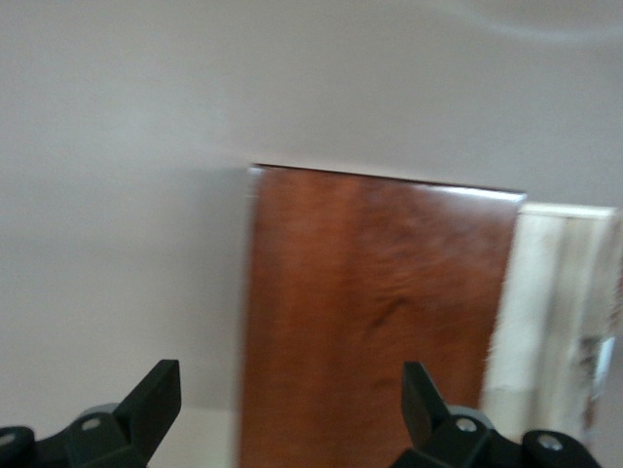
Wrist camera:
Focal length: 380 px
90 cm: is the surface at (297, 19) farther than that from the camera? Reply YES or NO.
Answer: NO.
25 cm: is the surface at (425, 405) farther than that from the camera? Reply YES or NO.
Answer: NO.
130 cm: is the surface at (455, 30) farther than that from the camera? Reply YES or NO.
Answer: NO.
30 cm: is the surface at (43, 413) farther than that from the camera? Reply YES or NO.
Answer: YES.
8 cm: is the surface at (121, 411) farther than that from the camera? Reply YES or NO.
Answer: YES.
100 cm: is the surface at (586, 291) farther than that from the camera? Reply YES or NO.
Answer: NO.
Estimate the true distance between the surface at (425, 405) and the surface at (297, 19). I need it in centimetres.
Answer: Roughly 54.9 cm.
